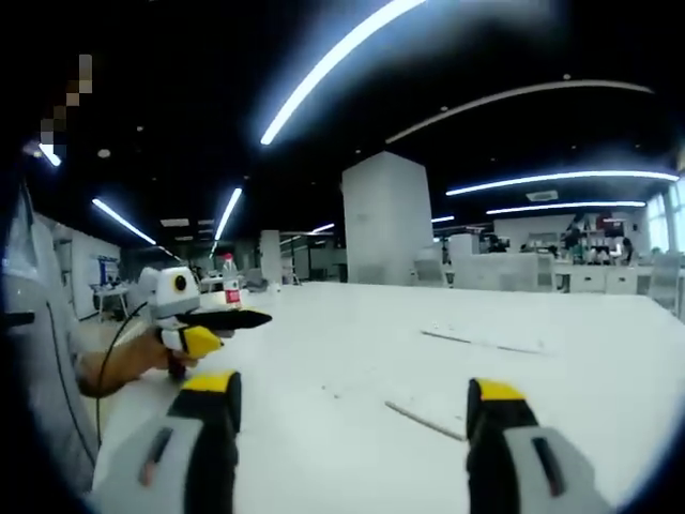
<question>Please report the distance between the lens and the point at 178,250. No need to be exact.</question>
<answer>418 centimeters</answer>
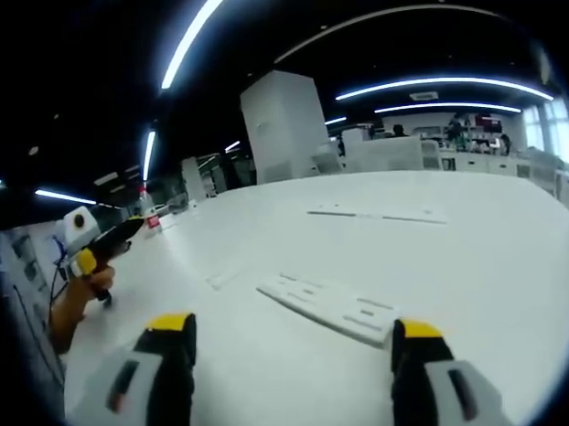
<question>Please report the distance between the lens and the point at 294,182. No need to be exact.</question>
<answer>112 centimeters</answer>
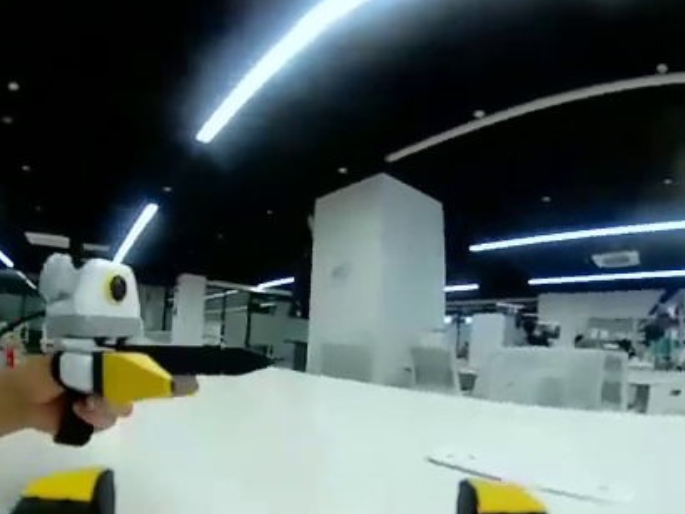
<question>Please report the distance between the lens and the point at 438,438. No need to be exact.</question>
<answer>51 centimeters</answer>
